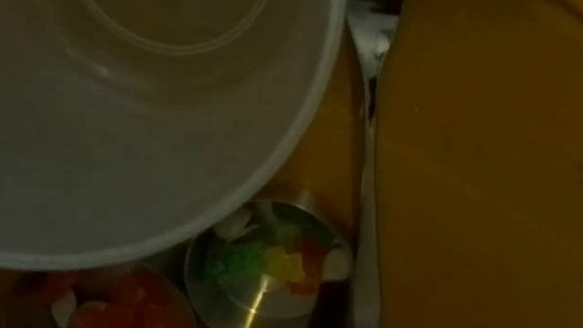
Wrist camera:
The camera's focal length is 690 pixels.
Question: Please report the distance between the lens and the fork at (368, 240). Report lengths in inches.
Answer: 11.1 in

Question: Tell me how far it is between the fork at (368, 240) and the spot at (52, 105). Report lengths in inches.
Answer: 4.9 in

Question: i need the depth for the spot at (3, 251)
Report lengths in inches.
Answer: 7.1 in

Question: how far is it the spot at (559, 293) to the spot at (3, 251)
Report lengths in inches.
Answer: 8.3 in

